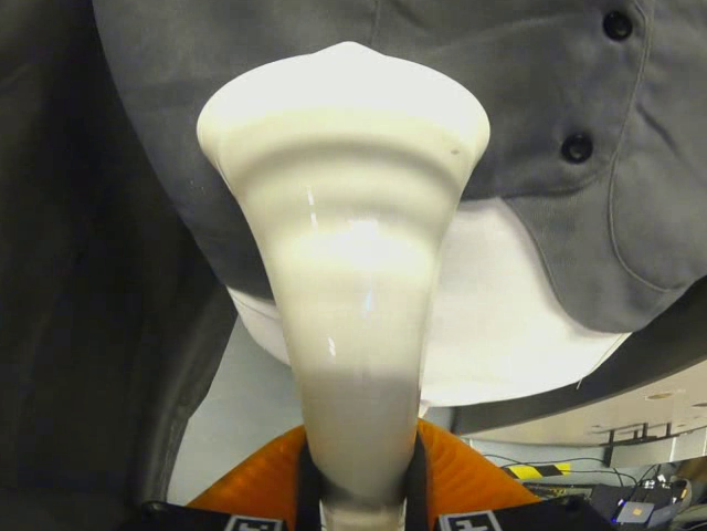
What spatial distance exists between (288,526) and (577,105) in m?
0.20

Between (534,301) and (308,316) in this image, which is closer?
(308,316)

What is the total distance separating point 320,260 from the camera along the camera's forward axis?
0.11 m

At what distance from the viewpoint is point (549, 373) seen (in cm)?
26.3

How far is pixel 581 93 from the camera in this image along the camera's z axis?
0.368ft

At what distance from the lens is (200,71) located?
132 millimetres

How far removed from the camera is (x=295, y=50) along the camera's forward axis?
0.13 metres

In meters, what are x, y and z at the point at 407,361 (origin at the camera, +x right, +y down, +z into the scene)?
(0.017, 0.034, 0.110)

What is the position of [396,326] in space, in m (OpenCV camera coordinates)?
(0.013, 0.021, 0.109)

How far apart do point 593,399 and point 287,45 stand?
46.8cm

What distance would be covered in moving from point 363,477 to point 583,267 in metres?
0.17

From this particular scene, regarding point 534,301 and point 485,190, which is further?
point 534,301

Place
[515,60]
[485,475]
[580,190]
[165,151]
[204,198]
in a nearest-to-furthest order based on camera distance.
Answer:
[485,475] → [515,60] → [580,190] → [165,151] → [204,198]

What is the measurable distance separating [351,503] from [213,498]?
46 mm

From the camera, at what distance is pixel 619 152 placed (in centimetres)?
12.4

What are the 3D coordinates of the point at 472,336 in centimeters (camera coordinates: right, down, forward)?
(8.7, 5.9, 25.0)

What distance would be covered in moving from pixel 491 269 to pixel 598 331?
0.334ft

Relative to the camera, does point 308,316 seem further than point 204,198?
No

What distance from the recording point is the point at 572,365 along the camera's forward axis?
25.3 centimetres

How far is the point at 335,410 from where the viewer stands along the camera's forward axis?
0.338 ft

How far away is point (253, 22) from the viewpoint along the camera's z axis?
11.4 centimetres

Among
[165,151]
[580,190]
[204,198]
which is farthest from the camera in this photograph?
[204,198]

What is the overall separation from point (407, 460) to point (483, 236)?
5.33 inches
